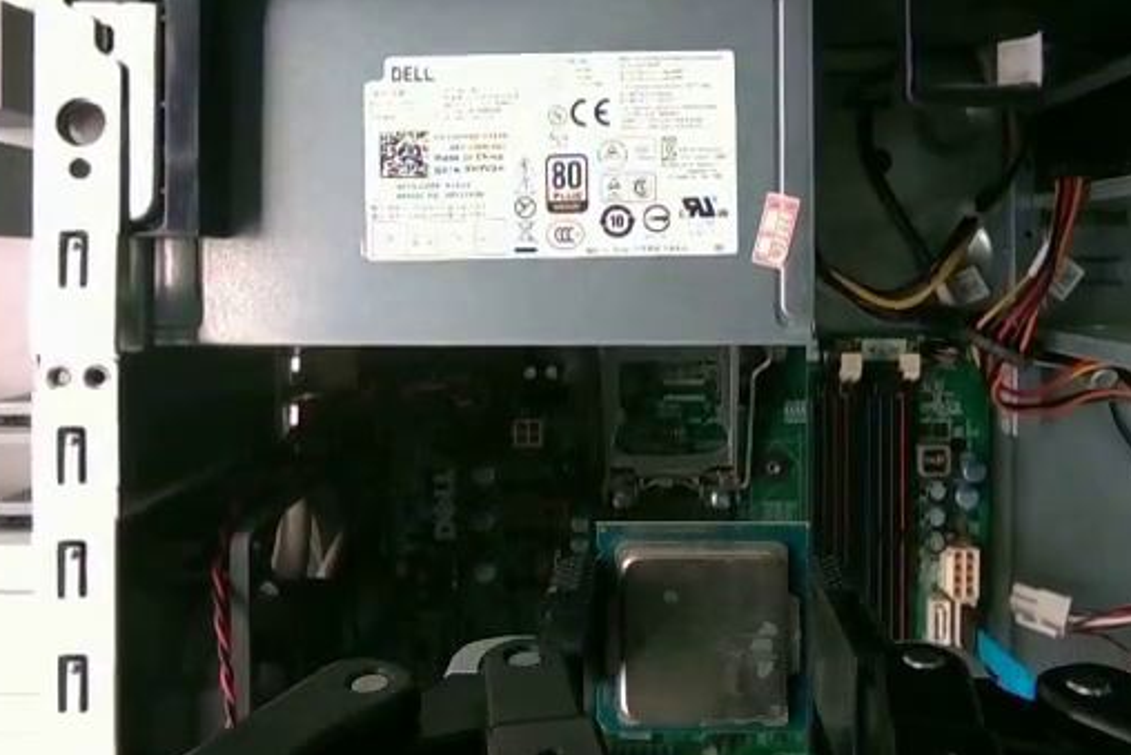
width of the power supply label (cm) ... 4.2
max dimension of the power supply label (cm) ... 7.7
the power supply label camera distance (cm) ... 18.4
